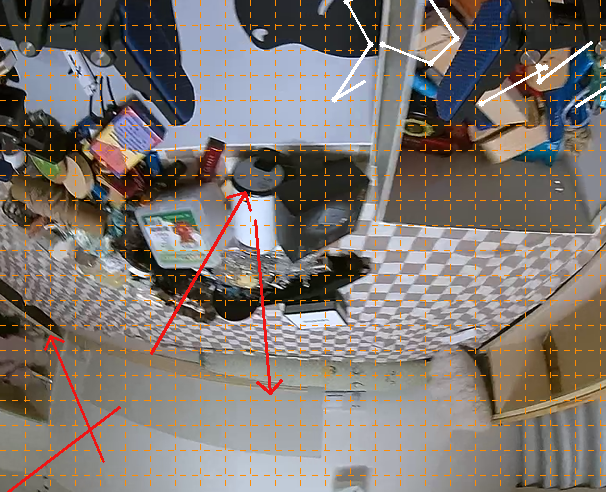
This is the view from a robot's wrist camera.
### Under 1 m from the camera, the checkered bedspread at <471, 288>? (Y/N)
Y

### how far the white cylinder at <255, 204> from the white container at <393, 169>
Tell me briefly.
~0.173 m

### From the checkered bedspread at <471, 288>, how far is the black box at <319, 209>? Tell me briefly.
Roughly 0.446 m.

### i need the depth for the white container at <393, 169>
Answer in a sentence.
It's roughly 0.190 m from the lens.

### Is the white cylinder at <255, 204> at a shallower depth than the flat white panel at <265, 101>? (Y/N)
N

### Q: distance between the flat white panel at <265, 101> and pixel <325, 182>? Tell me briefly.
roughly 0.106 m

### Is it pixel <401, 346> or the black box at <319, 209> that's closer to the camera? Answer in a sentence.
The black box at <319, 209> is in front.

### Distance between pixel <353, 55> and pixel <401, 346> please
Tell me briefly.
~0.887 m

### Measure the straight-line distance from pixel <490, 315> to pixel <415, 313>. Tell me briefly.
Roughly 0.218 m.

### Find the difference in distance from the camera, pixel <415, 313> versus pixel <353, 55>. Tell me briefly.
0.458 m behind.

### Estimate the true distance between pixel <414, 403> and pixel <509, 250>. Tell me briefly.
approx 0.923 m

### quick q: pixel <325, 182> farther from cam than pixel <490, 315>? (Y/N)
N

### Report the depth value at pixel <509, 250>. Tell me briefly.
Somewhere near 0.445 m.

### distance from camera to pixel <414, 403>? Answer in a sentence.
It's 1.084 m away.

